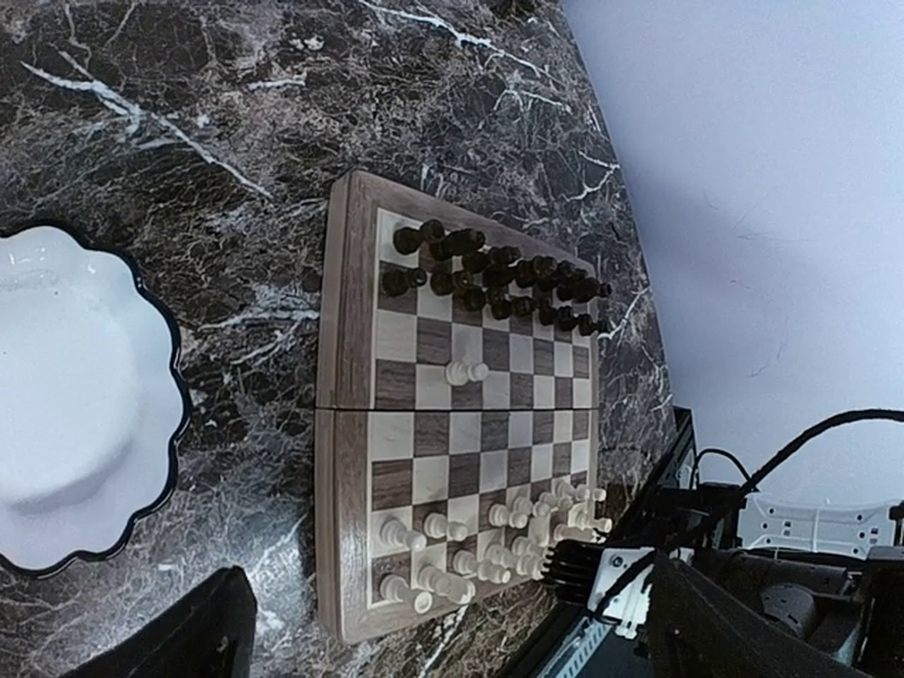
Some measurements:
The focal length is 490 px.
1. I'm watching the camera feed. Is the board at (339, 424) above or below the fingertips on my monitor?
above
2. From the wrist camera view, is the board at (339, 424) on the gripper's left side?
yes
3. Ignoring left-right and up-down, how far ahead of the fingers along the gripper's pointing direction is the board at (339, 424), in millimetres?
154 millimetres
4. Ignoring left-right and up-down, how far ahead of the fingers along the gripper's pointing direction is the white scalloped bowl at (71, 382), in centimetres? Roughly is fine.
9 centimetres
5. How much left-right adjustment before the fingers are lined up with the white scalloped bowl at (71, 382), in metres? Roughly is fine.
left by 0.17 metres
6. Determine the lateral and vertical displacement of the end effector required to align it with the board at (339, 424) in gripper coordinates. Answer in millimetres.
left by 58 millimetres, down by 59 millimetres
